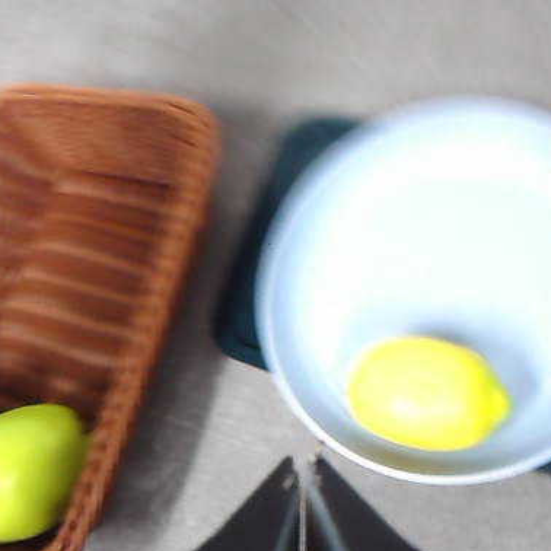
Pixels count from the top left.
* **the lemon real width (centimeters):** 5.3
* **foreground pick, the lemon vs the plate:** lemon
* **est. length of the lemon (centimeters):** 7.4
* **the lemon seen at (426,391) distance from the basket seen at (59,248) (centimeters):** 29.0
